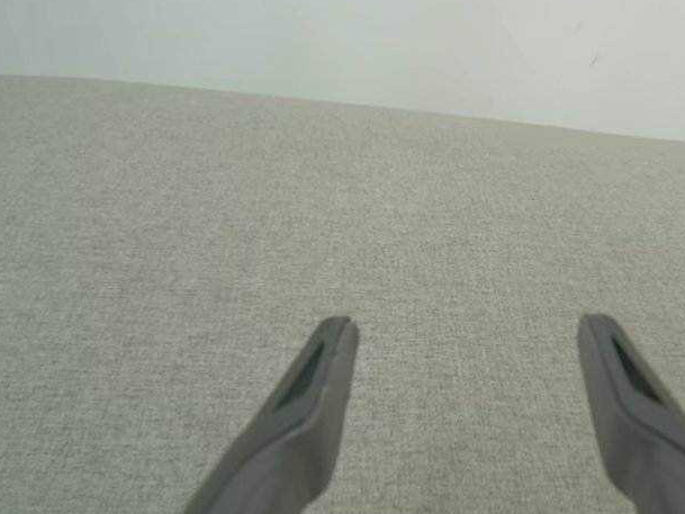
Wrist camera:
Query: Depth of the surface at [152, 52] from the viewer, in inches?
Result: ~25.7 in.
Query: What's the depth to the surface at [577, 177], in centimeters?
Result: ~31.7 cm.
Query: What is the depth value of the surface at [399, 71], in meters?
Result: ~0.645 m.
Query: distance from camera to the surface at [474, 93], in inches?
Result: ~25.9 in.
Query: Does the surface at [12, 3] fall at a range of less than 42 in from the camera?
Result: Yes.
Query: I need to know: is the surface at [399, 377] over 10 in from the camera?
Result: No.
